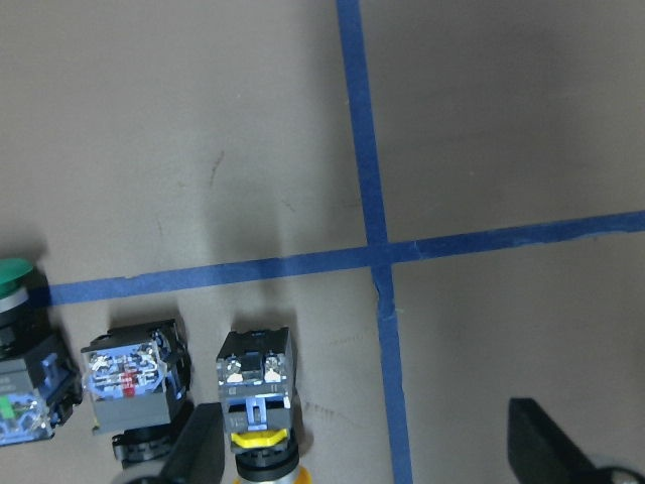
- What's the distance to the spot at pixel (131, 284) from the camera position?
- The depth of the spot at pixel (131, 284) is 22.3 centimeters.
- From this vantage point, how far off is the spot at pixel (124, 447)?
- From where the picture was taken, the spot at pixel (124, 447) is about 20.7 centimeters away.
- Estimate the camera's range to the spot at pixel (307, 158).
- Relative to the camera, the spot at pixel (307, 158) sits at a depth of 21.5 centimeters.
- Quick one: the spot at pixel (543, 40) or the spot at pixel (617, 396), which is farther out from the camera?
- In terms of distance to the camera, between the spot at pixel (617, 396) and the spot at pixel (543, 40) the larger belongs to the spot at pixel (617, 396).
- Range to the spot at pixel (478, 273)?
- The distance between the camera and the spot at pixel (478, 273) comes out to 22.7 centimeters.
